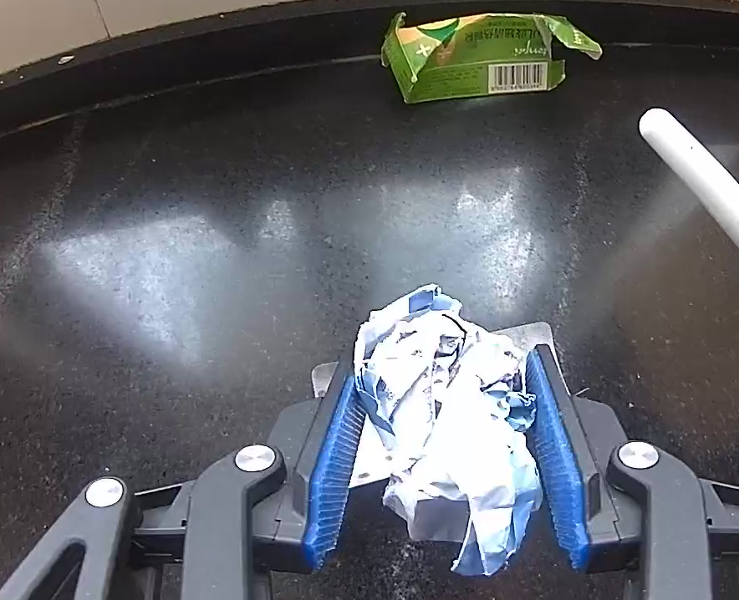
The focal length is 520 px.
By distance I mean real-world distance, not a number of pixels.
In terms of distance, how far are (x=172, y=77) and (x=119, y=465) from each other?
234 mm

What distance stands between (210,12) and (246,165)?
106 mm

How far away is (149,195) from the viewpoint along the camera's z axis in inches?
10.55

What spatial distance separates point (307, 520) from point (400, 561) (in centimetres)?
14.0

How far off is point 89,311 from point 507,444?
228 mm

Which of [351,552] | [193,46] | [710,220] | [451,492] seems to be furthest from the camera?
[193,46]

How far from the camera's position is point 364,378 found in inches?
4.15

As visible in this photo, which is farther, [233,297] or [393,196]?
[393,196]

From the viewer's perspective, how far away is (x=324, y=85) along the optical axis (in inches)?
11.76

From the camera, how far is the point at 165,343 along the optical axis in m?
0.233

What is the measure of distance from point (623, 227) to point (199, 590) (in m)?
0.263

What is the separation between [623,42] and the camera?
313 millimetres

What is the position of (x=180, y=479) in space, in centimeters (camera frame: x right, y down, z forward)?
(-8.5, 8.0, 20.7)

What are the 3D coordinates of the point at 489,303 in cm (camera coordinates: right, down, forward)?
(5.6, 0.2, 23.7)

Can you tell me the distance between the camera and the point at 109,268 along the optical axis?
0.250 m

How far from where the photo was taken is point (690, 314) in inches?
9.01

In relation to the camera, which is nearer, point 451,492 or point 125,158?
point 451,492

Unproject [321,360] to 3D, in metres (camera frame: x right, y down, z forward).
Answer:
(-0.022, 0.027, 0.229)

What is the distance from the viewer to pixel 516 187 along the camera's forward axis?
26.4 cm

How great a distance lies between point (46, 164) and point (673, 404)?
388 millimetres

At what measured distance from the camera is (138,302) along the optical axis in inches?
9.53

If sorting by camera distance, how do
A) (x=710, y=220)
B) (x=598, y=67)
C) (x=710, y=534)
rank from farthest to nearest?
(x=598, y=67) > (x=710, y=220) > (x=710, y=534)

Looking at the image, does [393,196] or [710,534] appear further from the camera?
[393,196]
